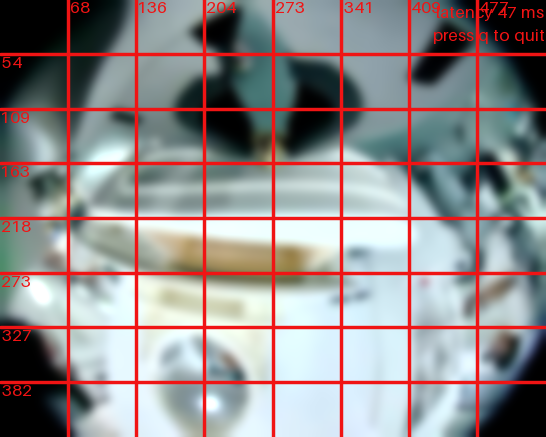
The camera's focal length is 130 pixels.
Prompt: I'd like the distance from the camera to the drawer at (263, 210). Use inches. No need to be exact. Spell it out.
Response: three inches

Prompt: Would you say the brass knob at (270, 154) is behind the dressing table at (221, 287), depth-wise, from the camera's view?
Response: no

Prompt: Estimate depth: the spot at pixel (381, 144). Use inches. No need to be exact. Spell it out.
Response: twenty-four inches

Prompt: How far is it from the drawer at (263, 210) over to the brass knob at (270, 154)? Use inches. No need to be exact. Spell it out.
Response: two inches

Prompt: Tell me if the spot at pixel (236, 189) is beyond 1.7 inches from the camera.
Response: yes

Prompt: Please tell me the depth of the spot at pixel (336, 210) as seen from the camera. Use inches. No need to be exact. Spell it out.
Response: three inches

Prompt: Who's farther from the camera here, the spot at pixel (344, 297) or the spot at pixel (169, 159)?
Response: the spot at pixel (344, 297)

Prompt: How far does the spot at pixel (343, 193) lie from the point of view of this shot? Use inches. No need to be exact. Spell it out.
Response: four inches

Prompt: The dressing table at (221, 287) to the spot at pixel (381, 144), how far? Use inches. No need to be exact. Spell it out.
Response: forty-three inches

